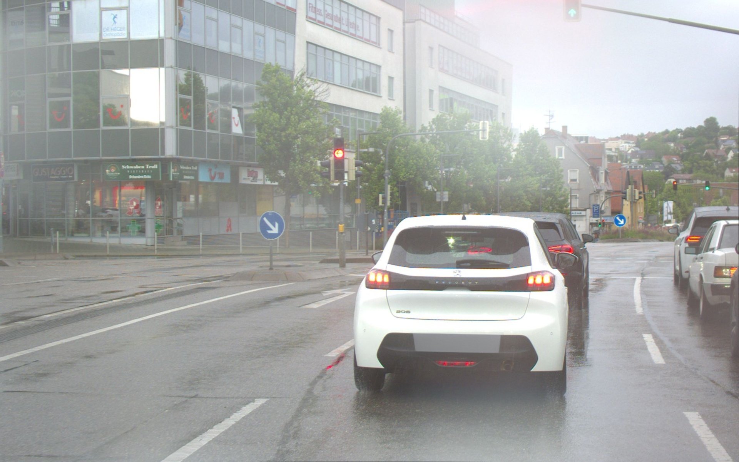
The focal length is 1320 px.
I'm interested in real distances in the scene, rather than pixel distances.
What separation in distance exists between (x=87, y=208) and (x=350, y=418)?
7159 cm

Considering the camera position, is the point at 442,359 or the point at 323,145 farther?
the point at 323,145

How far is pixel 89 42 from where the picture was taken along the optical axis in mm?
65149

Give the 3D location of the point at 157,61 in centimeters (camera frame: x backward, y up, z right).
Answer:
(-6404, 794, -1015)

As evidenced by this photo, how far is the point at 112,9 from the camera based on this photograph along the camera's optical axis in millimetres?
64628

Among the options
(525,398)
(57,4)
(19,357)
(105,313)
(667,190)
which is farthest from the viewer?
(57,4)

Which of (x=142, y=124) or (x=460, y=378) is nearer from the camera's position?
(x=460, y=378)

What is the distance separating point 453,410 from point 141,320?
308 inches

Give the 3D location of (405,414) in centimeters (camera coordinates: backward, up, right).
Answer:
(-987, -140, 29)

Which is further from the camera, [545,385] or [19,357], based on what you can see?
[19,357]

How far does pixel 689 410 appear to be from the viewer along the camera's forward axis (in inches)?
392

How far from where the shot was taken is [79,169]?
65783 millimetres

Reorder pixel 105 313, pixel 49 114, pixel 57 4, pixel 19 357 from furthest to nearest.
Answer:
pixel 49 114 → pixel 57 4 → pixel 105 313 → pixel 19 357

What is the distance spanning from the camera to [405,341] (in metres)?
9.94

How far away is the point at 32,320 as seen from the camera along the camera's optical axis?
16.6m

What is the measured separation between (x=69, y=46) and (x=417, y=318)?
58.3 meters

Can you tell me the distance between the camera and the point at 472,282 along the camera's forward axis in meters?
9.84

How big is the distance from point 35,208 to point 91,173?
4663 mm

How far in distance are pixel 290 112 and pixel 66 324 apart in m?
52.8

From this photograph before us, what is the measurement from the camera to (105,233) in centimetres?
6685

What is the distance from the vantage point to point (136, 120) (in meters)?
79.7

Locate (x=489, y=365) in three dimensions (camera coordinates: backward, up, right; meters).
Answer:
(-9.81, -1.03, 0.91)

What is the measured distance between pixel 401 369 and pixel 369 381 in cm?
26
